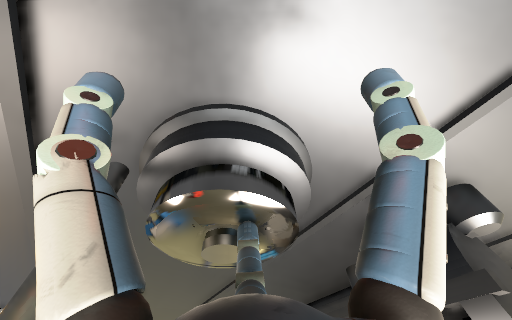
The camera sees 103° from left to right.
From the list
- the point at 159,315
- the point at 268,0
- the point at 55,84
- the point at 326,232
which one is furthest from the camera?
the point at 159,315

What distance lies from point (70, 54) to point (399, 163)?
0.801 ft

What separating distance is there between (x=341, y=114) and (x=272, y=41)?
0.105m

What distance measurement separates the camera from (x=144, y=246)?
1.299 ft

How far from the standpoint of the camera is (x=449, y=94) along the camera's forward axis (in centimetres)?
21.2

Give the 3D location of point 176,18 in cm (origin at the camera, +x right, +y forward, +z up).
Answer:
(-6.1, 15.9, 10.9)

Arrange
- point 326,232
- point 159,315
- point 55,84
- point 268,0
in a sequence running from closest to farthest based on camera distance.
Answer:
point 268,0
point 55,84
point 326,232
point 159,315

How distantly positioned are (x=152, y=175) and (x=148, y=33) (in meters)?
0.124

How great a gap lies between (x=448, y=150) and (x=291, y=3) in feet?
0.875

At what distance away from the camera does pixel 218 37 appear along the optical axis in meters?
0.169

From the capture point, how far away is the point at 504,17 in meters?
0.168

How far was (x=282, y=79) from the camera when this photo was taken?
0.637 ft

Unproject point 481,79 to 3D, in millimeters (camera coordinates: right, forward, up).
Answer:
(222, 203, 79)

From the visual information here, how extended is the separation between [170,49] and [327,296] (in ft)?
2.482

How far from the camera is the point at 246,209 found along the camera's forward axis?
0.577 feet

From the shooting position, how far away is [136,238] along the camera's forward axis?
0.375 m

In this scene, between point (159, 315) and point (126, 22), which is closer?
point (126, 22)

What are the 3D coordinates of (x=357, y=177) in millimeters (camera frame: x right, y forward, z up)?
(143, 291, -25)

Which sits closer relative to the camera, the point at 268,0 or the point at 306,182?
the point at 268,0

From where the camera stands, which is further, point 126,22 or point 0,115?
point 0,115

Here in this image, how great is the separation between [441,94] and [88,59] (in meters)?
0.335

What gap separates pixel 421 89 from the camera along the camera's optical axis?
0.679 ft

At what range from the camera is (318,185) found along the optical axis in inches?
11.76
